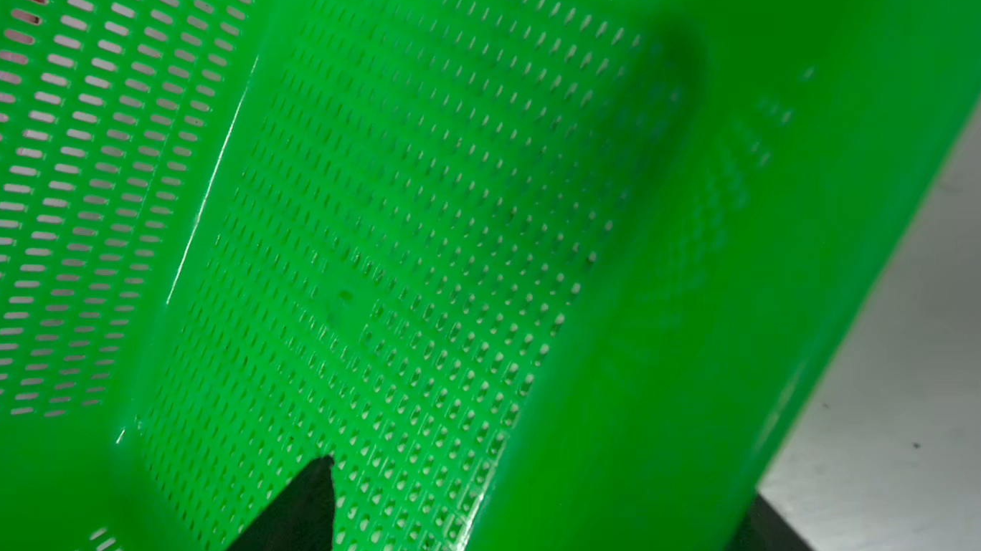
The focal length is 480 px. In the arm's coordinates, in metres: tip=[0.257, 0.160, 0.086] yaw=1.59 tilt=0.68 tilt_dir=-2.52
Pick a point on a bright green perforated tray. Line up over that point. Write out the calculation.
Bright green perforated tray: pixel (423, 122)
Going straight down, the gripper lands at: (607, 392)
Error right in the picture ≈ -0.075 m
Error up in the picture ≈ 0.091 m
Picture right, in the arm's axes = (cos(yaw), sin(yaw)) = (cos(1.59), sin(1.59)) = (-0.019, 1.000)
Picture up, in the arm's axes = (-sin(yaw), cos(yaw)) = (-1.000, -0.019)
Move = error right × picture right + error up × picture up = -0.075 × (-0.019, 1.000) + 0.091 × (-1.000, -0.019) = (-0.090, -0.077) m
Goal = tip + move = (0.257, 0.160) + (-0.090, -0.077) = (0.167, 0.083) m
Distance to move = √((-0.090)² + (-0.077)²) = 0.118 m
Lined up to begin with (within 0.02 m)? 0.118 ≥ 0.02, so no
